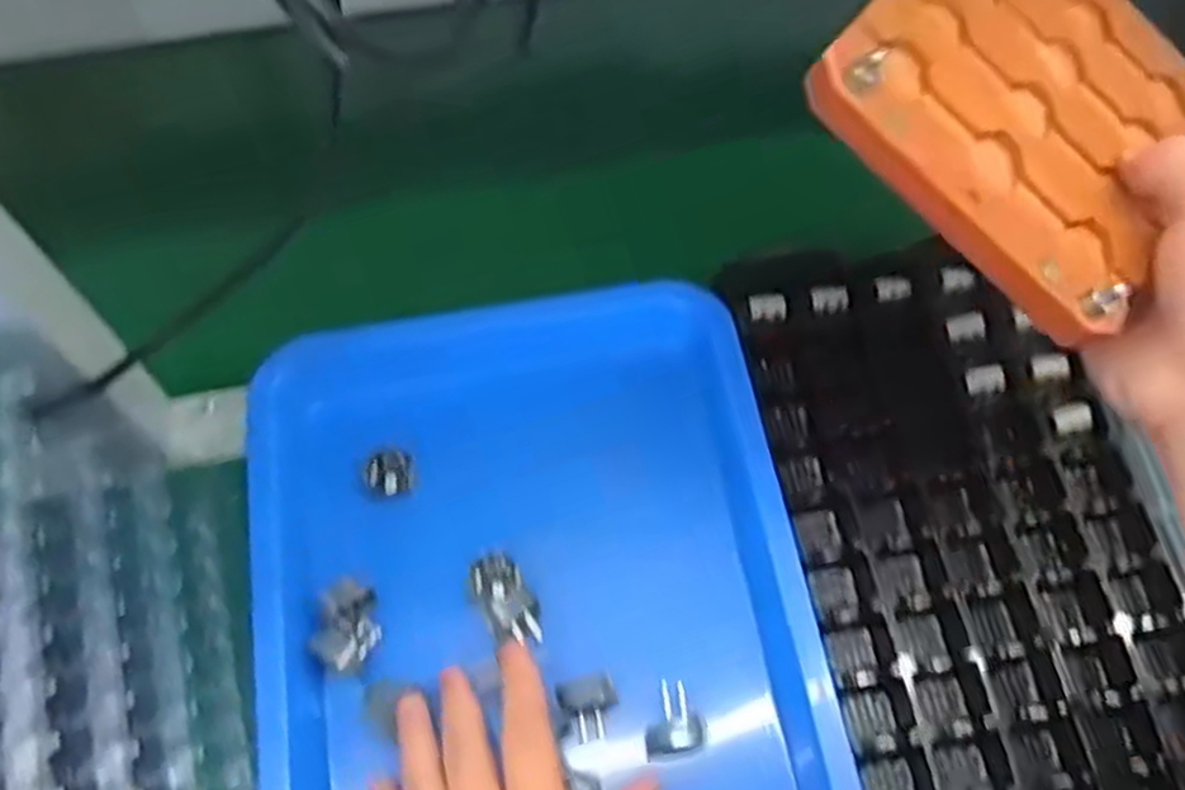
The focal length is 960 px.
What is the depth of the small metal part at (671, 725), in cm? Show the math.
Edges: (674, 680), (674, 758)
Actual size ≈ 3.8 cm
Apparent size = 758 − 680 = 78 px
Depth = focal length × actual size / apparent size = 960 × 3.8 / 78 = 46.8 cm
